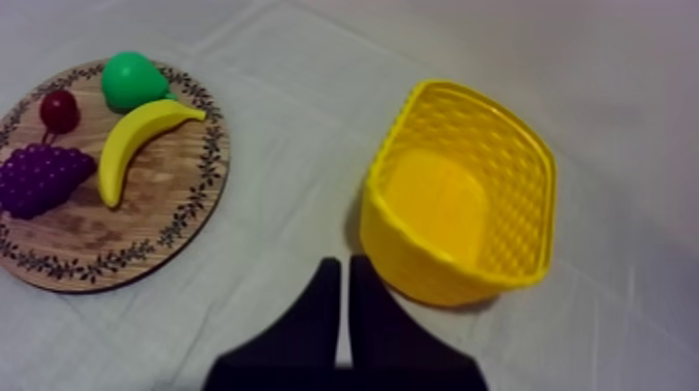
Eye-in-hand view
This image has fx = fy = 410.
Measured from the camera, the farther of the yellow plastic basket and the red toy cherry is the yellow plastic basket.
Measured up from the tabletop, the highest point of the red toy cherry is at 0.04 m.
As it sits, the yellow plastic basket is 0.11 m tall.
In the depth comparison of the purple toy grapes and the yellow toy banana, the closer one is the purple toy grapes.
